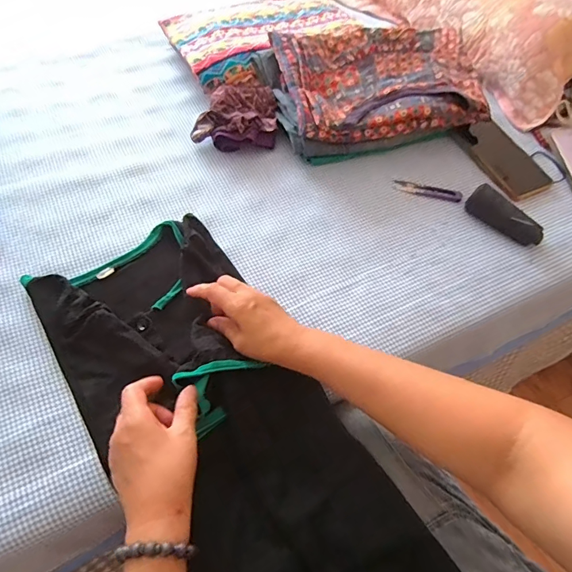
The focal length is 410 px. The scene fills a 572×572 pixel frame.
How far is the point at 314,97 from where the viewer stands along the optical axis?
0.618 meters

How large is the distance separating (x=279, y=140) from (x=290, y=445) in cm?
46.9

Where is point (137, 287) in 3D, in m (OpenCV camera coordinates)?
(-0.186, 0.002, 0.507)

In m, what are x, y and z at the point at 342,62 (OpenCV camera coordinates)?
(0.089, -0.353, 0.657)

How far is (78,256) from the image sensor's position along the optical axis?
52.7 cm

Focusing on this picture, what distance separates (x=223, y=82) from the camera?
27.00 inches

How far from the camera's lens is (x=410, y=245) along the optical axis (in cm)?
57.9

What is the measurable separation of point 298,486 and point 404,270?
30.8 centimetres

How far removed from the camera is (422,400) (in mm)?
363

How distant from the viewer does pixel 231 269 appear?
0.527 meters

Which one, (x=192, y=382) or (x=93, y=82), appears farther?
(x=93, y=82)

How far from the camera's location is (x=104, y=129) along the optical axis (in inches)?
25.84

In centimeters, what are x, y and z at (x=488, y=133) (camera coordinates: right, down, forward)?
(33.8, -25.5, 69.3)

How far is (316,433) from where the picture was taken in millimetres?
426

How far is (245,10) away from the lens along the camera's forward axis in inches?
30.85

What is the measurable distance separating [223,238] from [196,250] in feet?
0.194

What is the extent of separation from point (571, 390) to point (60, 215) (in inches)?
44.82

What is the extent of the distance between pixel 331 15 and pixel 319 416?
75.0cm

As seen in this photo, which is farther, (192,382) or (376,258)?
(376,258)

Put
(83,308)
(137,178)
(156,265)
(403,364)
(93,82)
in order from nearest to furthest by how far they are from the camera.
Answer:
(403,364) < (83,308) < (156,265) < (137,178) < (93,82)

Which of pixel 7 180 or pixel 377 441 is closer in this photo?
pixel 377 441

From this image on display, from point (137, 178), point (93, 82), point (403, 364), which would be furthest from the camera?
point (93, 82)

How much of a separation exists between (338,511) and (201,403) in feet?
0.566
